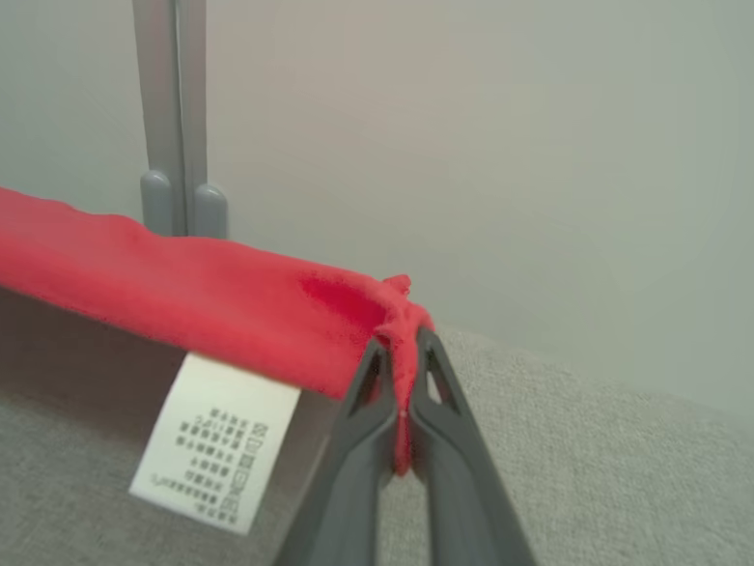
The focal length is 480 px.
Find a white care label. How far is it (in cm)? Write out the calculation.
Pixel: (221, 425)
Opposite edges: (187, 516), (241, 369)
Apparent size = sqrt((241 - 187)^2 + (516 - 369)^2) = 157 px
Physical size: about 3.3 cm
Depth = focal length * physical size / apparent size = 480 * 3.3 / 157 = 10.1 cm
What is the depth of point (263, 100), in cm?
49.5
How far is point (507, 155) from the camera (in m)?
0.488
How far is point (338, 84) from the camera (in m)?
0.474
